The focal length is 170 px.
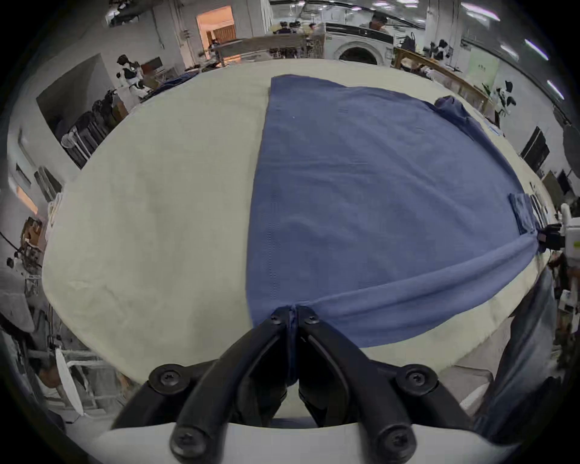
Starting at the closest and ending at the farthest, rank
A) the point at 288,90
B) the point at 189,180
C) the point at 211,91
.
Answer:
the point at 189,180 → the point at 288,90 → the point at 211,91

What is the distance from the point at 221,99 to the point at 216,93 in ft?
0.233

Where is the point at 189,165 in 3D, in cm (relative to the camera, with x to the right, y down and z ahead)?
(-12.0, -8.1, 17.4)

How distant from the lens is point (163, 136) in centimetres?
21.9

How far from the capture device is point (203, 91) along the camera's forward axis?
32.9 centimetres

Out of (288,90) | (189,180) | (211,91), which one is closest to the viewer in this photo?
(189,180)

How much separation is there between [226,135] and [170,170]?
0.086 m

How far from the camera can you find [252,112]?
22.7cm

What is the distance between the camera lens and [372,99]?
0.839 ft

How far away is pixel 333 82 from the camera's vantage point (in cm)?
26.2

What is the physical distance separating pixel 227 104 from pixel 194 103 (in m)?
0.115

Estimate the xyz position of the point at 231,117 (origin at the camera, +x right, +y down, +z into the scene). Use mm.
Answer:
(-92, -180, 221)

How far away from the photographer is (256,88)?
0.288 meters

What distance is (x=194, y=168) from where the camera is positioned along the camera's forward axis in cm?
17.1

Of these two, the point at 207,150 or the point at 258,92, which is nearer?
the point at 207,150

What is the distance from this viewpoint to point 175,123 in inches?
9.34

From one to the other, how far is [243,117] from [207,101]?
0.532ft

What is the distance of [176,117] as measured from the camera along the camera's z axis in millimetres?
255

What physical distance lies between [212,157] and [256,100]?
0.571 feet

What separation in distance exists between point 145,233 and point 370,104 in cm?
40.7

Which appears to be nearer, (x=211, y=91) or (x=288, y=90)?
(x=288, y=90)

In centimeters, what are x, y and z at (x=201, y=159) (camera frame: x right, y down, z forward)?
(-10.6, -8.7, 17.7)

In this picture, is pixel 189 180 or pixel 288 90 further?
pixel 288 90
